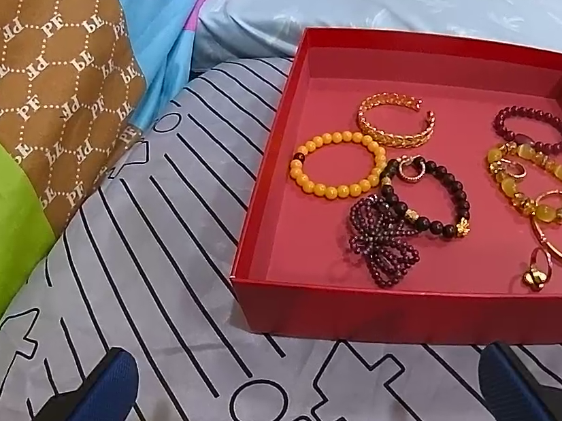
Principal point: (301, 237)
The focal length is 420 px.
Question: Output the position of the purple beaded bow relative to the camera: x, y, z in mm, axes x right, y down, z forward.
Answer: (40, 4, 225)

